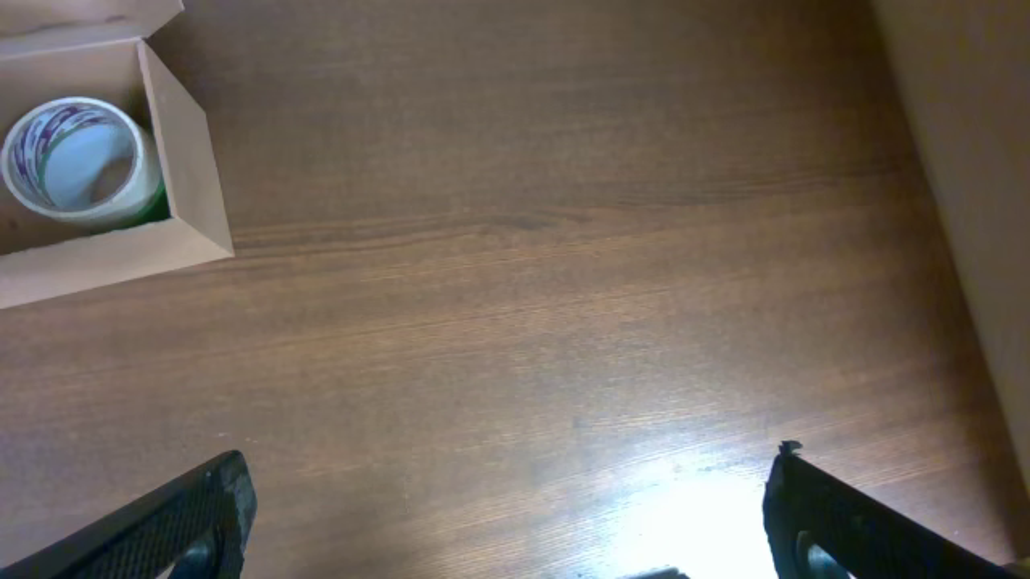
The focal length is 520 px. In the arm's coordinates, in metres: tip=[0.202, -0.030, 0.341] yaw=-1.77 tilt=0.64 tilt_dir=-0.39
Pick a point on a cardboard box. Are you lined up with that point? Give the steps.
Cardboard box: at (76, 53)
Spot straight below the gripper: (452, 413)
Error right in the picture ≈ -0.268 m
Error up in the picture ≈ 0.244 m
Picture right, in the arm's axes = (cos(yaw), sin(yaw)) = (cos(-1.77), sin(-1.77)) = (-0.198, -0.980)
Picture up, in the arm's axes = (-sin(yaw), cos(yaw)) = (0.980, -0.198)
Move = error right * picture right + error up * picture up = -0.268 * (-0.198, -0.980) + 0.244 * (0.980, -0.198) = (0.292, 0.214) m
New position = tip + move = (0.202, -0.030) + (0.292, 0.214) = (0.494, 0.184) m
Length of the move = sqrt(0.292^2 + 0.214^2) = 0.362 m
Lined up (within 0.02 m)? 0.362 >= 0.02, so no
